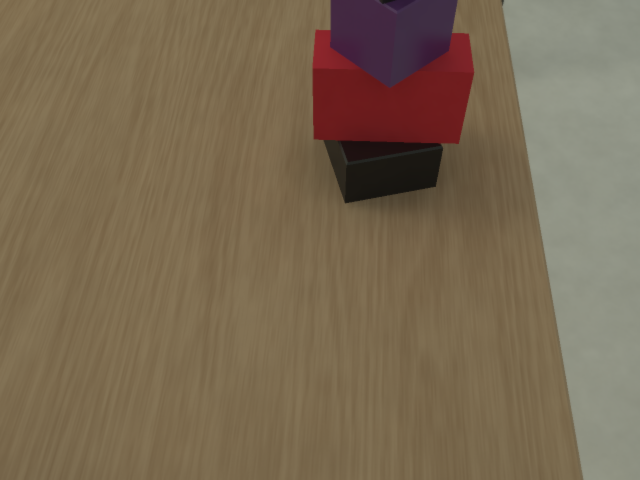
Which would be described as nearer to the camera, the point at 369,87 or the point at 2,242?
the point at 369,87

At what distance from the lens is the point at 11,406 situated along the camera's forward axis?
32.8 cm

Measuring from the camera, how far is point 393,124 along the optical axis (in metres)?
0.38

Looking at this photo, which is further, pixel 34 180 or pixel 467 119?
pixel 467 119

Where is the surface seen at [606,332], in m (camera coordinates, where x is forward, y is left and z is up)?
(1.213, -0.507, -0.164)

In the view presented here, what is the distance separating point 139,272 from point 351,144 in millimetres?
137

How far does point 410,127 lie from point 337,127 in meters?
0.04

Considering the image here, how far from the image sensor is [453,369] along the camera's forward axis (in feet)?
1.11

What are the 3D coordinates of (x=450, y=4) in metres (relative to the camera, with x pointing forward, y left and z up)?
(0.329, -0.063, 0.113)

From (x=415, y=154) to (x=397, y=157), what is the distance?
0.01 metres

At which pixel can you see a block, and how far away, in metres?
(397, 108), 0.366 metres

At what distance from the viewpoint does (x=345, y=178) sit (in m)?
0.39

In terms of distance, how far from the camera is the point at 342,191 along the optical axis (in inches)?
15.87

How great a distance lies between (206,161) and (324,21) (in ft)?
0.53

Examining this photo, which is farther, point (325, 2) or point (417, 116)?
point (325, 2)

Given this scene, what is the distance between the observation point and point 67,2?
52.9cm

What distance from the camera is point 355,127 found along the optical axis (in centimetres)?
37.9

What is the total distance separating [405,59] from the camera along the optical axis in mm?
331
